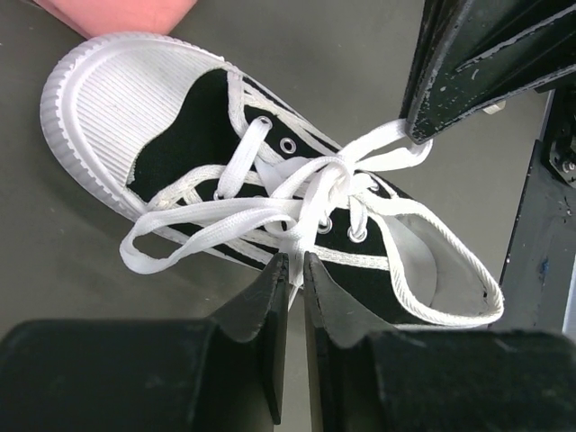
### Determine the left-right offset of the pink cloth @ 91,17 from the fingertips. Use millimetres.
97mm to the left.

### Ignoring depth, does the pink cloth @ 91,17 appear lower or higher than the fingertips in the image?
Higher.

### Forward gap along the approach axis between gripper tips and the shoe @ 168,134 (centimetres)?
4.5cm.

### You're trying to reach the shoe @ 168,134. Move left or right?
Left.

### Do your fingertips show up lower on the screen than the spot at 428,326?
No.

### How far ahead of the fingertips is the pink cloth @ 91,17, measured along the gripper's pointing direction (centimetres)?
9.6cm.

